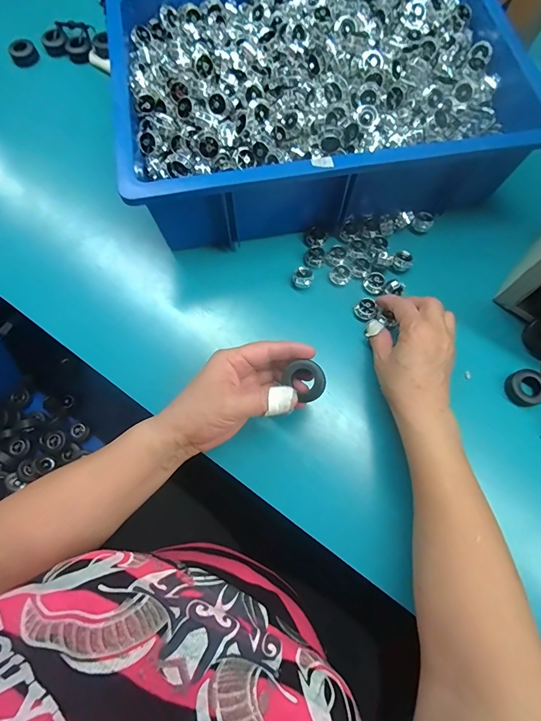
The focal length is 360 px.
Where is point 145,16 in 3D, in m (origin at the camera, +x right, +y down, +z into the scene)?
(-0.157, -0.432, 0.458)

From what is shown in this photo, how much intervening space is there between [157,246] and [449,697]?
0.498 m

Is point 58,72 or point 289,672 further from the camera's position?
point 58,72

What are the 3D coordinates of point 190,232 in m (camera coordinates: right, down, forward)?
(-0.093, -0.148, 0.421)

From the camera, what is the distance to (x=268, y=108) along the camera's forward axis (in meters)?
0.377

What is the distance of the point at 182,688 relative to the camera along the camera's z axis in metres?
0.208

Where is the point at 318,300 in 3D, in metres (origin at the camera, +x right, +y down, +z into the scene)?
(0.057, -0.072, 0.435)

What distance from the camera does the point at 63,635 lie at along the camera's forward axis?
0.673 feet

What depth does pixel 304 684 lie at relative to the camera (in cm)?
23.0

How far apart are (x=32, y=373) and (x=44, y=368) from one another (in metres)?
0.021

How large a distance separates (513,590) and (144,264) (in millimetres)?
466

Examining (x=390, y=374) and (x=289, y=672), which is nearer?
(x=289, y=672)

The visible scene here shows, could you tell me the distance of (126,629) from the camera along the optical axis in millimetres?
224

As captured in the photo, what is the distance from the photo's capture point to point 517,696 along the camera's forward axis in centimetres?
20.6

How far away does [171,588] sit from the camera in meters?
0.278

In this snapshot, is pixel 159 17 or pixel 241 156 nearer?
pixel 241 156

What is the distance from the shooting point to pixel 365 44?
1.341 feet

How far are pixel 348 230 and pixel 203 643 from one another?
1.417 ft

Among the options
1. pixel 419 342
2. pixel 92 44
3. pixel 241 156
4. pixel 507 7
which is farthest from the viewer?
pixel 92 44

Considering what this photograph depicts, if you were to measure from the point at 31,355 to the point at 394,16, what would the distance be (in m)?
0.720

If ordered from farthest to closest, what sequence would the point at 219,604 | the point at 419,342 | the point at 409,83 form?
the point at 409,83 > the point at 419,342 > the point at 219,604

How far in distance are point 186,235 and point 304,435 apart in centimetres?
26.4

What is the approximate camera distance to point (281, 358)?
1.077 feet
